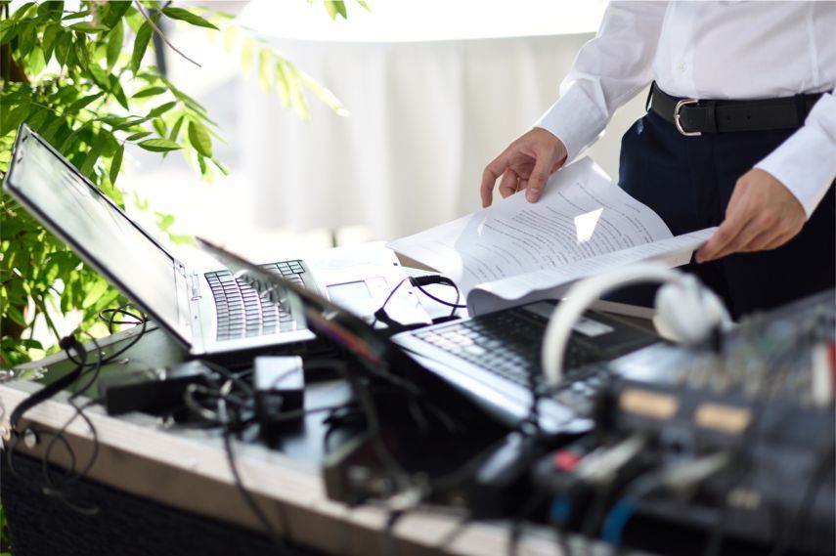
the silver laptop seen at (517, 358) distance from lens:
1.50 meters
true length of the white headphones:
0.15 meters
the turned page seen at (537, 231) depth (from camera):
1.79 meters
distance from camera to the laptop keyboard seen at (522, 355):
1.51 meters
